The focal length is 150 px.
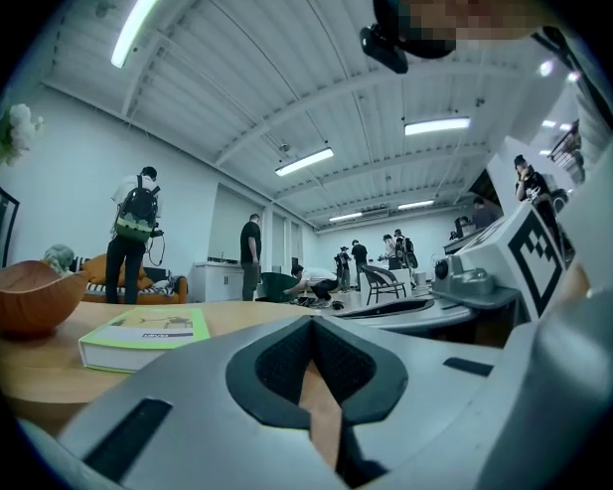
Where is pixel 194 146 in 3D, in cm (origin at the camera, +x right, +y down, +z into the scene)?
(-204.4, -178.9, 205.7)

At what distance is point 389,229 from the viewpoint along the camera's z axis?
5030 millimetres

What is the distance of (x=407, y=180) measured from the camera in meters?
3.443

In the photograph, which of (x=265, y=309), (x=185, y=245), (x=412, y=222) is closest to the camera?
(x=265, y=309)

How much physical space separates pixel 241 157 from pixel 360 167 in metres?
2.538

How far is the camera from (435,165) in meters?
2.712

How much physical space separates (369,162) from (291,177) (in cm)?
182.7

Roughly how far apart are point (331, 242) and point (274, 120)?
4.441 m

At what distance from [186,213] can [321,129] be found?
269.1 centimetres

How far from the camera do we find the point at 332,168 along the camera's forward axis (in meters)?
3.148

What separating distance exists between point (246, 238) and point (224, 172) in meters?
1.715

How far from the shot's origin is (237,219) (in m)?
3.268

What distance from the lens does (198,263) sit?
2.031m

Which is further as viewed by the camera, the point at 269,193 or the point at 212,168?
the point at 269,193

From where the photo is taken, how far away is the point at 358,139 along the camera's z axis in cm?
233.4

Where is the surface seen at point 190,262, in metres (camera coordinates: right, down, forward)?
(-1.914, 0.295, 2.105)

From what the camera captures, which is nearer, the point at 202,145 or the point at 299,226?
the point at 202,145

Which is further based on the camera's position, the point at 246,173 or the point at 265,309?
the point at 246,173

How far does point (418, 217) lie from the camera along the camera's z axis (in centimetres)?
464.9

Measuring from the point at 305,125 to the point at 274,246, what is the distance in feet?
10.472

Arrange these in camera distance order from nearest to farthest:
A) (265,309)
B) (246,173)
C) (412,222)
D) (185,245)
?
1. (265,309)
2. (185,245)
3. (246,173)
4. (412,222)

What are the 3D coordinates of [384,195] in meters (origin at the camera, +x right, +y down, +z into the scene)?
(2.456, -1.562, 4.248)

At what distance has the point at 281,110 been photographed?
173.6 centimetres
